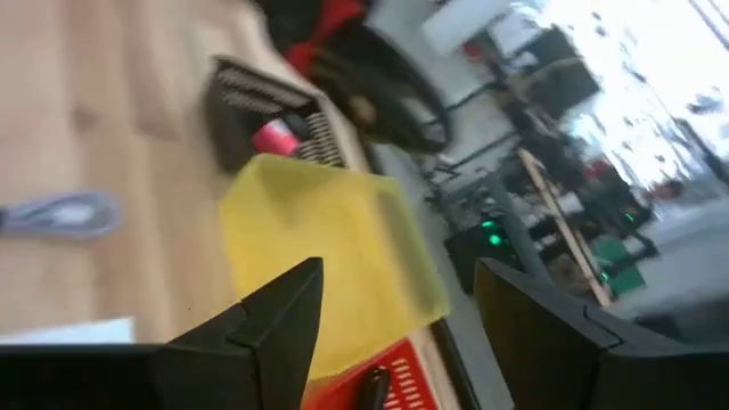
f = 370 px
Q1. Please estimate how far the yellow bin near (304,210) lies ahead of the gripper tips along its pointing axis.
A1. 306 millimeters.

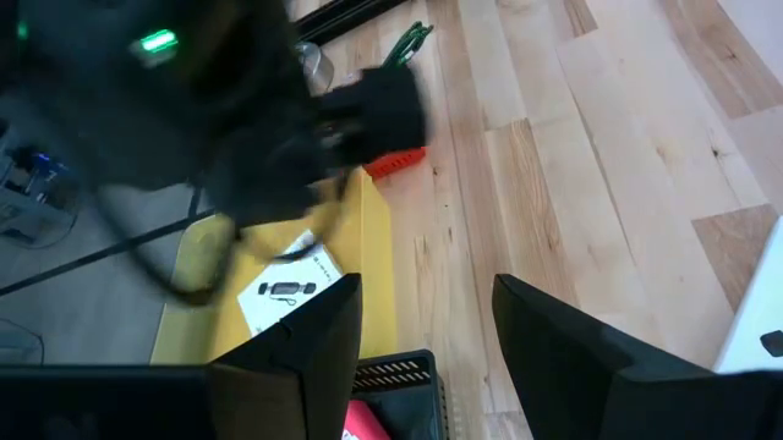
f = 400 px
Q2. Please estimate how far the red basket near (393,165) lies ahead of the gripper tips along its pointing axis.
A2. 334 millimeters.

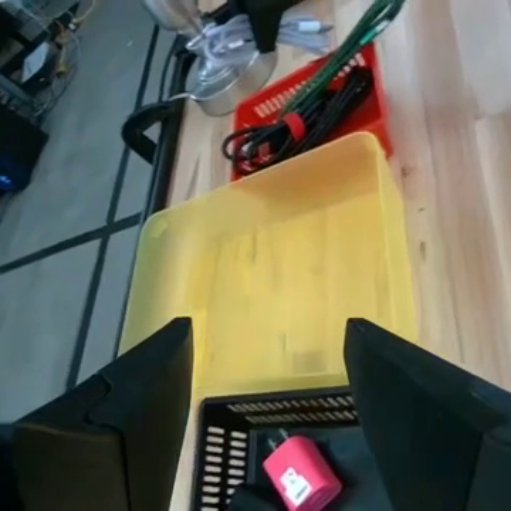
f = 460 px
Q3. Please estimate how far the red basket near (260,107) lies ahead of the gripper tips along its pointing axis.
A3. 414 millimeters.

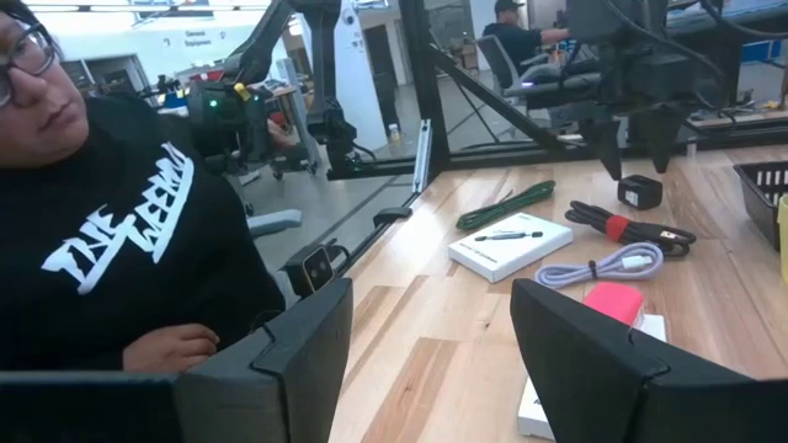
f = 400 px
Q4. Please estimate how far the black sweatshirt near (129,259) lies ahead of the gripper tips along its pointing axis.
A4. 268 millimeters.

